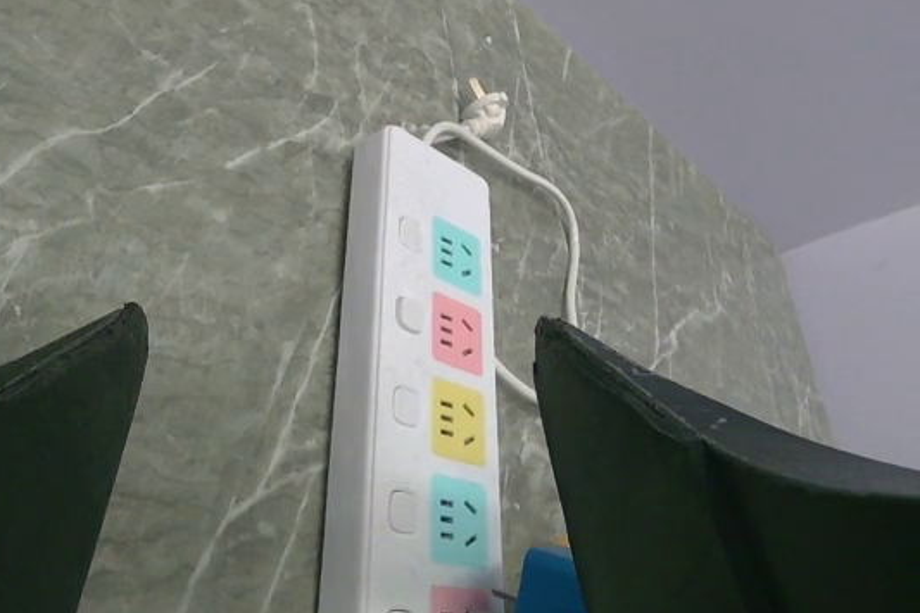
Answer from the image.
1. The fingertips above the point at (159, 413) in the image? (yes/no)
Yes.
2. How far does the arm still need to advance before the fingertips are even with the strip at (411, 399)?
The strip at (411, 399): 5.1cm.
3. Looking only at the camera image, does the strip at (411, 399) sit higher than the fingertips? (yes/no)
No.
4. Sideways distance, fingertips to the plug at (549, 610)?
Roughly 6.8cm to the right.
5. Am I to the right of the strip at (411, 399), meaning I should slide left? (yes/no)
no
